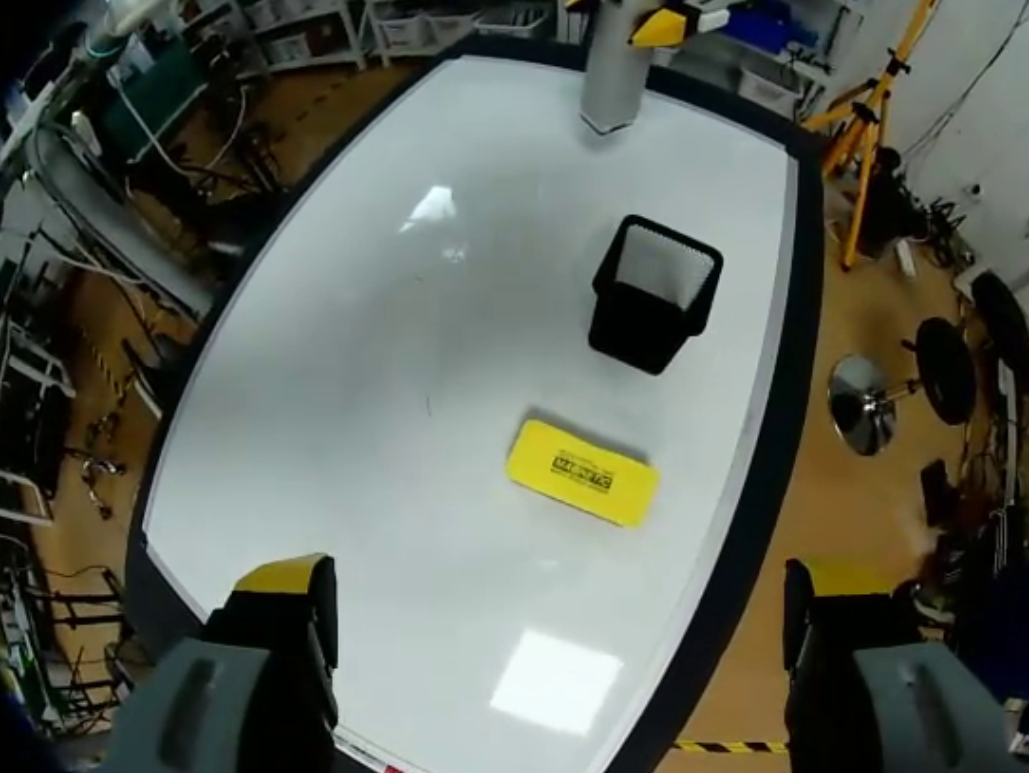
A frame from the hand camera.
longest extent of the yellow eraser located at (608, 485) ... 10.9 centimeters
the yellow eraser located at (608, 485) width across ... 4.6 centimeters
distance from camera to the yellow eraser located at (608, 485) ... 28.8 centimeters
